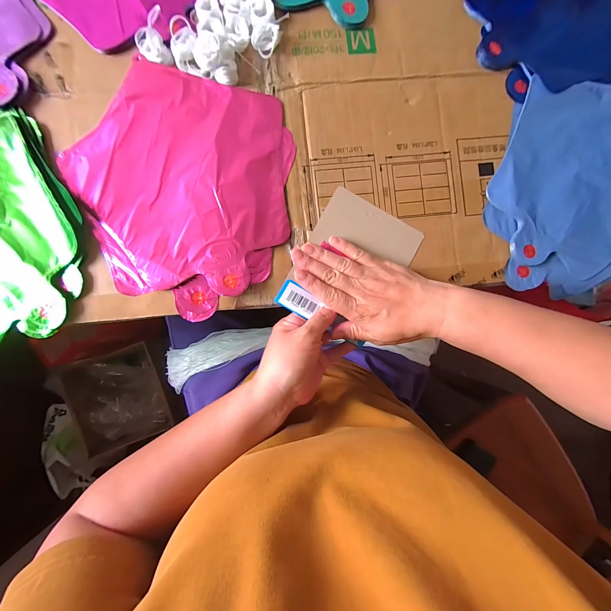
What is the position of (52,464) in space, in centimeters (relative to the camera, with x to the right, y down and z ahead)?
(-75.7, 47.5, 78.8)

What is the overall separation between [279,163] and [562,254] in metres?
0.346

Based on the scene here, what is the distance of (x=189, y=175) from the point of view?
0.286 m

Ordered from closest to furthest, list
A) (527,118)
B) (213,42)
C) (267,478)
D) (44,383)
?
1. (267,478)
2. (213,42)
3. (527,118)
4. (44,383)

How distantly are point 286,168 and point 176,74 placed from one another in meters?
0.160

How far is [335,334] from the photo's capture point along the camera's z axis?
0.282 m

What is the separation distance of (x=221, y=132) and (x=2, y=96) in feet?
0.760

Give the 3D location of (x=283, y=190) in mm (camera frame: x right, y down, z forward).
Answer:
(-25, -129, 296)

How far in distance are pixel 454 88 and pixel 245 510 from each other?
0.460 metres

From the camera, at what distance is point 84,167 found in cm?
28.8

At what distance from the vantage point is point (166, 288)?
0.917 ft

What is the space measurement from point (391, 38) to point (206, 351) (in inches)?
19.34

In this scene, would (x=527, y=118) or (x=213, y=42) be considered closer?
(x=213, y=42)

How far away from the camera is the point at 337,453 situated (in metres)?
0.193

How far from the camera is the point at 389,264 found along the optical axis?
281 millimetres

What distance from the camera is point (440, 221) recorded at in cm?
30.3

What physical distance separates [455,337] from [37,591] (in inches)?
14.00

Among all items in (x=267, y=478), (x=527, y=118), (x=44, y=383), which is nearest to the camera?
(x=267, y=478)

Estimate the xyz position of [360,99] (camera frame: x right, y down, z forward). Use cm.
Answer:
(6.3, -23.7, 30.3)

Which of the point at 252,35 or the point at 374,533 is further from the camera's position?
the point at 252,35

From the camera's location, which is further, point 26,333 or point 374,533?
point 26,333

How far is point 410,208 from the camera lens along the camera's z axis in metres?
0.303

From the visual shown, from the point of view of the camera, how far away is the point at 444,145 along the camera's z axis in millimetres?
307
